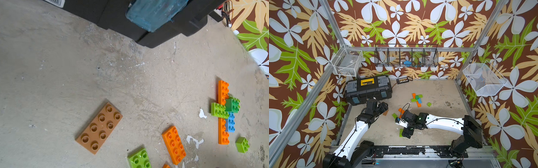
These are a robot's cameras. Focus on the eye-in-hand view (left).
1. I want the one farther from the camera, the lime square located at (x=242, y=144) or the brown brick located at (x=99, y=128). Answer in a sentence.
Comparing how far the lime square located at (x=242, y=144) and the brown brick located at (x=99, y=128) are from the camera, the farther is the lime square.
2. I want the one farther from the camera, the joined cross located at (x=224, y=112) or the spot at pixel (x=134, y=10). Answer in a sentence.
Comparing how far the joined cross located at (x=224, y=112) and the spot at pixel (x=134, y=10) are from the camera, the farther is the joined cross located at (x=224, y=112).
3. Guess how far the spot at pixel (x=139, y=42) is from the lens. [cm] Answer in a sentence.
The spot at pixel (x=139, y=42) sits 26.4 cm from the camera.
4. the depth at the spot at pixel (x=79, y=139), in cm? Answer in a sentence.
The spot at pixel (x=79, y=139) appears at a camera distance of 19.4 cm.
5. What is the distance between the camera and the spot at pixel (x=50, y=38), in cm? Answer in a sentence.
Looking through the camera, the spot at pixel (x=50, y=38) is about 21.0 cm away.
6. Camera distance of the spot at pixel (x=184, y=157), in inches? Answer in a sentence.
The estimated depth of the spot at pixel (x=184, y=157) from the camera is 11.1 in.
